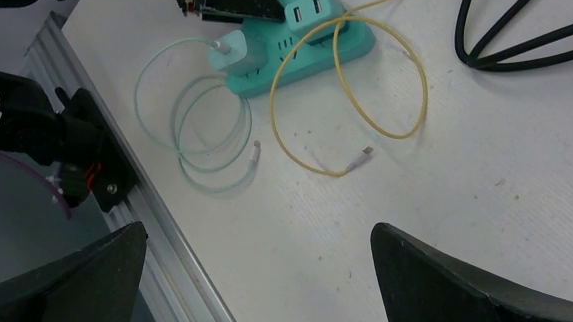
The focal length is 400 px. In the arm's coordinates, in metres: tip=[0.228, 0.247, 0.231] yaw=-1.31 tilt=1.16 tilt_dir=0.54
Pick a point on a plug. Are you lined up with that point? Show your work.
Plug: pixel (237, 53)
Where the gripper would land, going straight down: (396, 250)
Gap right in the image: about -0.125 m
Gap up in the image: about 0.190 m
Image right, in the arm's axes = (cos(yaw), sin(yaw)) = (cos(-1.31), sin(-1.31)) = (0.258, -0.966)
Image up, in the arm's axes = (-sin(yaw), cos(yaw)) = (0.966, 0.258)
Move = gap right * image right + gap up * image up = -0.125 * (0.258, -0.966) + 0.190 * (0.966, 0.258) = (0.151, 0.170) m
Target = tip + move = (0.228, 0.247) + (0.151, 0.170) = (0.379, 0.417) m
Distance to move = sqrt(0.151^2 + 0.170^2) = 0.227 m
Lined up (within 0.02 m)? 0.227 >= 0.02, so no
